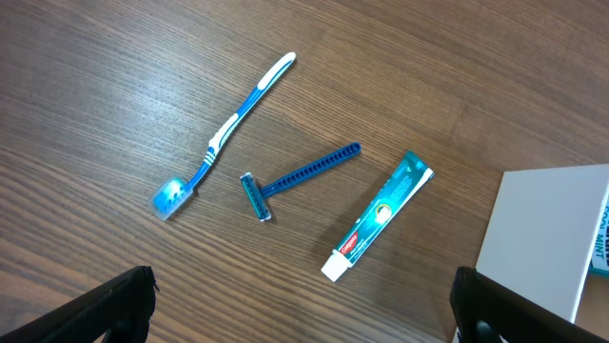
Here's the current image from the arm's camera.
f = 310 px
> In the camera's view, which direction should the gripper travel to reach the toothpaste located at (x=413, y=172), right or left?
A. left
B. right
B
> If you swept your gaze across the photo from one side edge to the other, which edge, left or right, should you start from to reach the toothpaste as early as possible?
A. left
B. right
B
